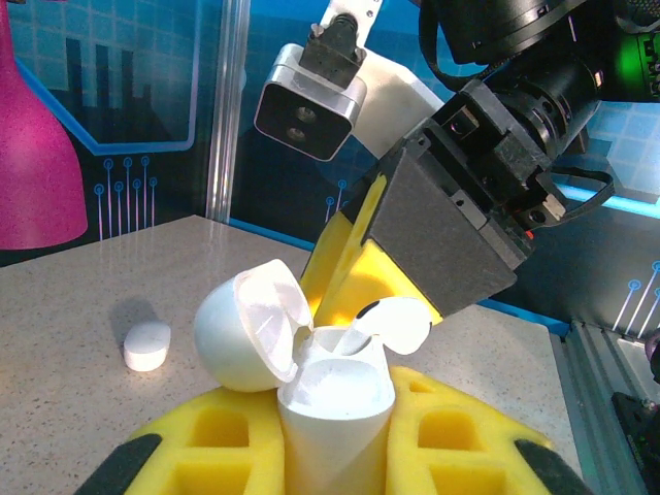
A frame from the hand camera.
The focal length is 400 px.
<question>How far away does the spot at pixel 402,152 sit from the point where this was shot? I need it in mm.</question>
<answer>133 millimetres</answer>
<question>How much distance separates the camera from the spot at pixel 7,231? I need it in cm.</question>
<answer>27.3 centimetres</answer>
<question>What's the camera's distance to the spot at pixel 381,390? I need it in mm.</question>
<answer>69 millimetres</answer>
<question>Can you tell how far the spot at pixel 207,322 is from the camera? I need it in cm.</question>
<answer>6.5 centimetres</answer>
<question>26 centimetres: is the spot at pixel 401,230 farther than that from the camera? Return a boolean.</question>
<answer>false</answer>
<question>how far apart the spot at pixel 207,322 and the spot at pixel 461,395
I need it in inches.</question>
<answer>1.9 inches</answer>
